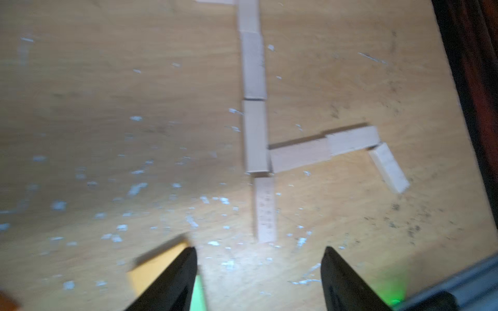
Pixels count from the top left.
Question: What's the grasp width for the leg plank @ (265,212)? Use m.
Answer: 0.027 m.

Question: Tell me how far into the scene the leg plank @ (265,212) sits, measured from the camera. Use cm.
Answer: 21.8 cm.

